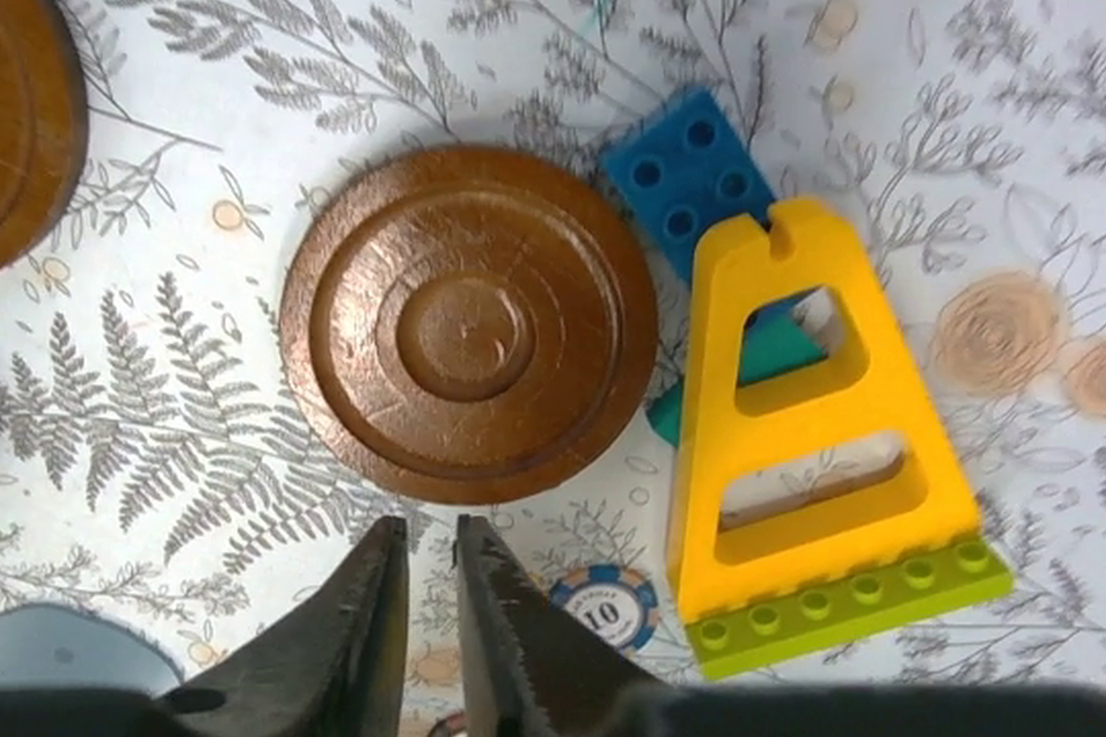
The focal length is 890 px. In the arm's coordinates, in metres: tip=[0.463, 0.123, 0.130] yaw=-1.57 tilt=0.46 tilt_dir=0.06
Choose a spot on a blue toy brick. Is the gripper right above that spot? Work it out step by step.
Blue toy brick: at (685, 172)
Spot straight below the gripper: (446, 323)
Offset right in the image ≈ 0.062 m
Offset up in the image ≈ 0.044 m
Image right, in the arm's axes = (cos(yaw), sin(yaw)) = (cos(-1.57), sin(-1.57)) = (0.001, -1.000)
Image up, in the arm's axes = (-sin(yaw), cos(yaw)) = (1.000, 0.001)
Move = offset right × image right + offset up × image up = 0.062 × (0.001, -1.000) + 0.044 × (1.000, 0.001) = (0.044, -0.062) m
Goal = tip + move = (0.463, 0.123) + (0.044, -0.062) = (0.507, 0.061) m
Length of the move = √(0.044² + (-0.062)²) = 0.076 m
Lined up (within 0.02 m)? 0.076 ≥ 0.02, so no
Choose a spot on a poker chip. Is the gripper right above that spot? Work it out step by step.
Poker chip: at (605, 592)
Spot straight below the gripper: (446, 323)
Offset right in the image ≈ 0.054 m
Offset up in the image ≈ -0.098 m
Image right, in the arm's axes = (cos(yaw), sin(yaw)) = (cos(-1.57), sin(-1.57)) = (0.001, -1.000)
Image up, in the arm's axes = (-sin(yaw), cos(yaw)) = (1.000, 0.001)
Move = offset right × image right + offset up × image up = 0.054 × (0.001, -1.000) + (-0.098) × (1.000, 0.001) = (-0.098, -0.054) m
Goal = tip + move = (0.463, 0.123) + (-0.098, -0.054) = (0.365, 0.069) m
Length of the move = √((-0.098)² + (-0.054)²) = 0.112 m
Lined up (within 0.02 m)? 0.112 ≥ 0.02, so no
